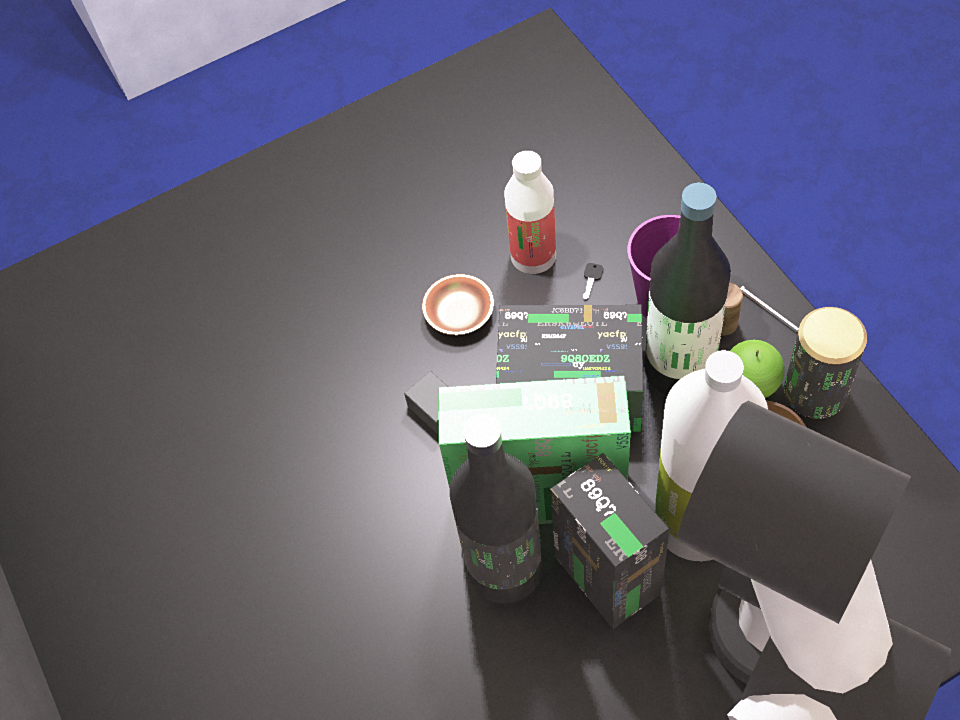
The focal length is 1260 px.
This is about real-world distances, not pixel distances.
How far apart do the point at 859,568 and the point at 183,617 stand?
0.799 m

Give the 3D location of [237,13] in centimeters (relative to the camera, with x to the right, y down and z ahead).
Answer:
(-50.5, -72.2, 263.3)

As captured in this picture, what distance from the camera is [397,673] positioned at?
4.030 ft

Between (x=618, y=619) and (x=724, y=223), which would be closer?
(x=618, y=619)

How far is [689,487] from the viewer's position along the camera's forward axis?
3.693 ft

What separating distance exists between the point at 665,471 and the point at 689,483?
0.113 ft

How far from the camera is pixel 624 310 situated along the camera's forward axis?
1.314m

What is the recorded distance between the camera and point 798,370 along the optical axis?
127.7cm

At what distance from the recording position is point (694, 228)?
3.727ft

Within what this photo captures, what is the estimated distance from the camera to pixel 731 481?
0.694 meters

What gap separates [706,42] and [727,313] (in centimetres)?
141.9

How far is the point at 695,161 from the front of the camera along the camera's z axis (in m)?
2.463

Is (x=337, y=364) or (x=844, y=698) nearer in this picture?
(x=844, y=698)

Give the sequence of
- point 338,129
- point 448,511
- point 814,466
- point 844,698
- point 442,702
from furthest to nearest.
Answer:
point 338,129 > point 448,511 > point 442,702 > point 844,698 > point 814,466

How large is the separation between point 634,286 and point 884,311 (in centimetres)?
103.7

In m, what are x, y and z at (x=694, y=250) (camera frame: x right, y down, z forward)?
(0.197, -0.101, 1.163)

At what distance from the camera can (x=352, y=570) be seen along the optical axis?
1286 millimetres

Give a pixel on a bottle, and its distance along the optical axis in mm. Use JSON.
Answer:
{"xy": [530, 215], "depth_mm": 1359}
